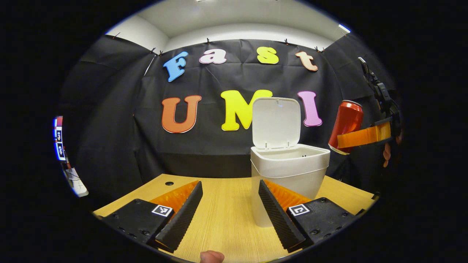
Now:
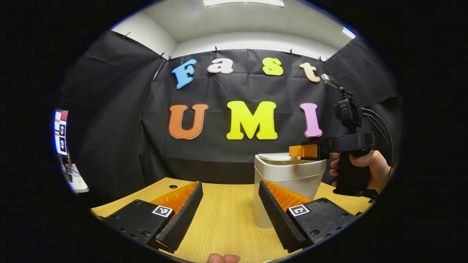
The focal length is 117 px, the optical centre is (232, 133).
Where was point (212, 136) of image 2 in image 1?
[207, 128]
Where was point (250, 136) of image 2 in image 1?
[246, 127]
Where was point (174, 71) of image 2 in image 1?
[165, 64]
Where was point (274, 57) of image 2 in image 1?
[269, 46]
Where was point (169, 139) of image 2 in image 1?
[162, 134]
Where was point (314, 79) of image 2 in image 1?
[311, 68]
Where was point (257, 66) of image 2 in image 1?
[251, 55]
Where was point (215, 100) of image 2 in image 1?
[208, 91]
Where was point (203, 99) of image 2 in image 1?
[195, 91]
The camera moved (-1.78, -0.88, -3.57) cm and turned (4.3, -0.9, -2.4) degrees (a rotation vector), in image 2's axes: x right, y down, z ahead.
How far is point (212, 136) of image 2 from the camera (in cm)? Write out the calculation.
In image 1: (207, 128)
Lens distortion: small
Corrected for the turn = (207, 128) rotated by (-4.3, 0.9, 2.4) degrees = (209, 136)
Disparity in x = 209 - 212 = -3 px, too small to triangulate
Depth: about 74.8 cm
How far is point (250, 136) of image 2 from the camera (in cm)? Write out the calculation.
In image 1: (246, 127)
Lens distortion: small
Corrected for the turn = (246, 127) rotated by (-4.3, 0.9, 2.4) degrees = (248, 136)
Disparity in x = 248 - 250 = -2 px, too small to triangulate
Depth: about 74.2 cm
